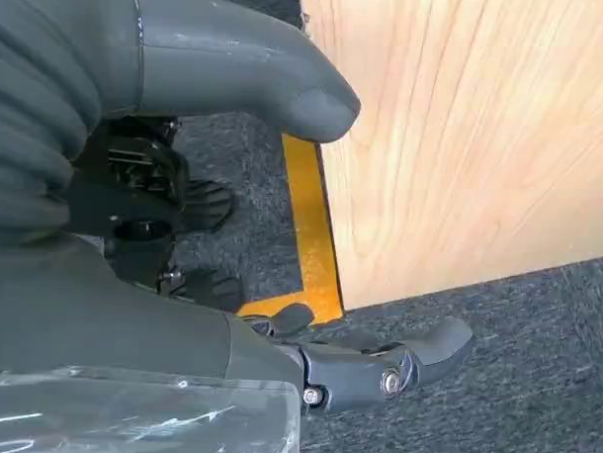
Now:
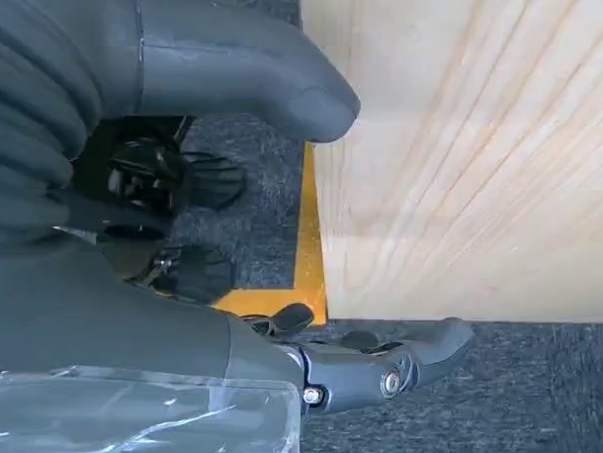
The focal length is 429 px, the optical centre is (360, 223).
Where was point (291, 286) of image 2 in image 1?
[300, 288]
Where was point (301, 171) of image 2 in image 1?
[287, 179]
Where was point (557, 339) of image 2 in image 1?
[569, 281]
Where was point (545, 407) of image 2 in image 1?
[574, 348]
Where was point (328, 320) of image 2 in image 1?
[345, 313]
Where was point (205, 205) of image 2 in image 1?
[199, 229]
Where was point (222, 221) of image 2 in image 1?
[220, 241]
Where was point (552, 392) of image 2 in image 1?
[577, 331]
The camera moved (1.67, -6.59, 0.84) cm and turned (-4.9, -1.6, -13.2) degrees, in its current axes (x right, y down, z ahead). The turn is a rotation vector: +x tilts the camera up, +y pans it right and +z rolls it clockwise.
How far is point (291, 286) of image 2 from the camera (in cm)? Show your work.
Same point in image 1: (300, 288)
Lens distortion: small
Without the rotation = (300, 288) rotated by (4.9, 1.6, 13.2) degrees = (304, 237)
Shift in y = 237 - 286 = -49 px
Pixels from centre = 237 - 223 = 14 px
Depth = (focal length * move down - pixels from centre * move ahead) / shift = (429 * (-6.59) - 14 * 0.84) / (-49) = (-2827.11 - 11.76) / (-49) = -2838.87 / (-49) = 57.9 cm
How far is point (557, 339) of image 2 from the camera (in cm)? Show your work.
Same point in image 1: (569, 281)
Lens distortion: small
Without the rotation = (569, 281) rotated by (4.9, 1.6, 13.2) degrees = (566, 292)
Shift in y = 292 - 339 = -47 px
Pixels from centre = 292 - 223 = 69 px
Depth = (focal length * move down - pixels from centre * move ahead) / shift = (429 * (-6.59) - 69 * 0.84) / (-47) = (-2827.11 - 57.96) / (-47) = -2885.07 / (-47) = 61.4 cm
